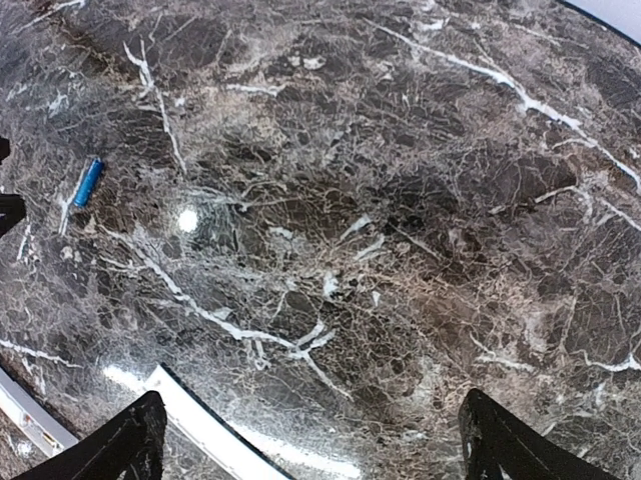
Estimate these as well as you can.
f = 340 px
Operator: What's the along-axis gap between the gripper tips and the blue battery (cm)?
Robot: 17.9 centimeters.
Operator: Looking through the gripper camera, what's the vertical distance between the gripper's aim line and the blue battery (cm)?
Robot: 3.2 centimeters up.
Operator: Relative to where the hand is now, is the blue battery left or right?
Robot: Left.
